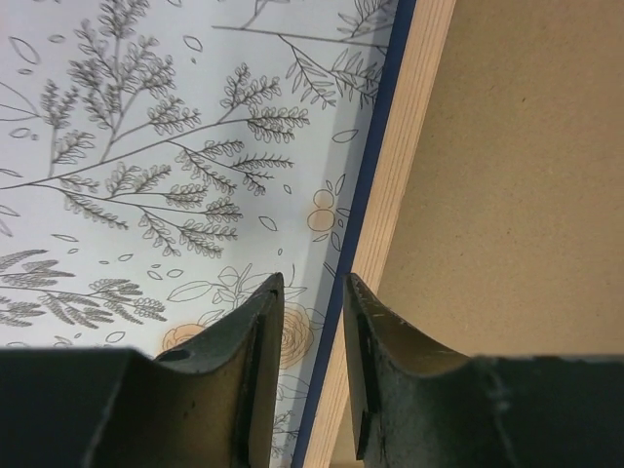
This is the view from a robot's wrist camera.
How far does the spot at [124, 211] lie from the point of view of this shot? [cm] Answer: 15.7 cm
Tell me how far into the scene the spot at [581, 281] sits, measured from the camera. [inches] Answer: 8.3 in
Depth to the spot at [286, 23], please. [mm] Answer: 146 mm
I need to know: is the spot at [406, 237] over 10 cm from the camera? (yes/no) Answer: yes
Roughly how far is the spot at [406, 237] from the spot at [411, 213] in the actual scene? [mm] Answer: 12 mm
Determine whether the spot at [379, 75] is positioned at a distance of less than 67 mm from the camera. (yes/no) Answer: no
